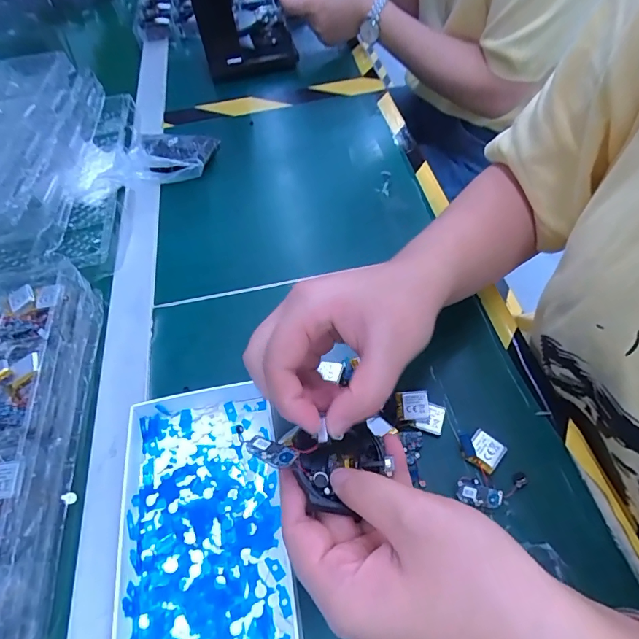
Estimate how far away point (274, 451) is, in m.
0.204
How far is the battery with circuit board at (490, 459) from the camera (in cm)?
27.0
